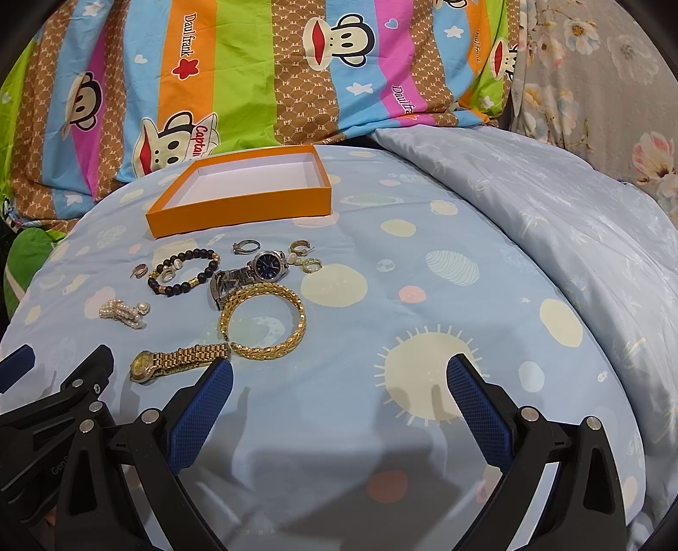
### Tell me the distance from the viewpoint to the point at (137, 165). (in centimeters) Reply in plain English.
Seen from the camera, the point at (137, 165) lies at a depth of 43.8 cm.

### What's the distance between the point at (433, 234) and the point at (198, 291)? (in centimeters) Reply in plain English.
The distance from the point at (433, 234) to the point at (198, 291) is 22.2 cm.

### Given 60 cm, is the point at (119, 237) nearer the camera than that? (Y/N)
Y

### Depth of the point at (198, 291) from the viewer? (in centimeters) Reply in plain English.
In this image, the depth of the point at (198, 291) is roughly 19.0 cm.

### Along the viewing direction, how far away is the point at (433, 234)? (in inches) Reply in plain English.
From where the picture was taken, the point at (433, 234) is about 10.0 in away.

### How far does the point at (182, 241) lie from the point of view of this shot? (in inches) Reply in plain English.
The point at (182, 241) appears at a camera distance of 9.5 in.

